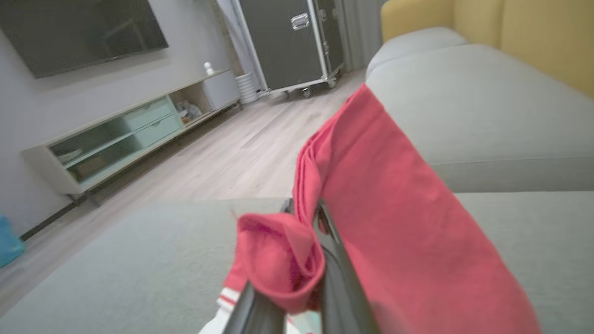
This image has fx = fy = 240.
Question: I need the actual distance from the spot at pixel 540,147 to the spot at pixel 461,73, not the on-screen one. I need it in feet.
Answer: 1.5 feet

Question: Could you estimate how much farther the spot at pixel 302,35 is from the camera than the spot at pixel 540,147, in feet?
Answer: 6.3 feet

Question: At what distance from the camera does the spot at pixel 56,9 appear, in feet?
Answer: 5.4 feet

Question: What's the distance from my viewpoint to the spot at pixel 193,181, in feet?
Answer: 5.0 feet

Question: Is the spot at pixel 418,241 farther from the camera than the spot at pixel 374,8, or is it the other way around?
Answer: The spot at pixel 374,8

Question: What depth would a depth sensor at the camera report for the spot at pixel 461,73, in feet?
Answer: 2.3 feet

